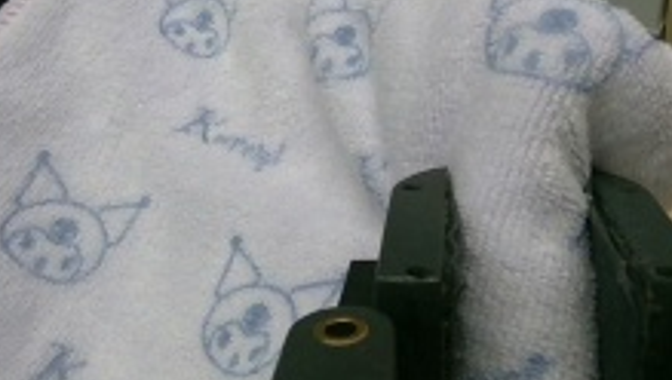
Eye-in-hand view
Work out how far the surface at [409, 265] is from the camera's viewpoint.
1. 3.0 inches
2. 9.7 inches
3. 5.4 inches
1.
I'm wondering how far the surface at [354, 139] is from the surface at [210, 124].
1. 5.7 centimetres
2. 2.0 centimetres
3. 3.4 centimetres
3.
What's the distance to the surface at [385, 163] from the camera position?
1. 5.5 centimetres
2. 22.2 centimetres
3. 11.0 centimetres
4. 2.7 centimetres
3.
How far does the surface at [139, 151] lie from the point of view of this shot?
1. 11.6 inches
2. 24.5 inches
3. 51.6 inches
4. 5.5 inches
4.
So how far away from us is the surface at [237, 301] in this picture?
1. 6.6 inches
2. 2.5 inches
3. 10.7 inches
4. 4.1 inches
4.
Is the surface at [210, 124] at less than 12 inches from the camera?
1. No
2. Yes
2.
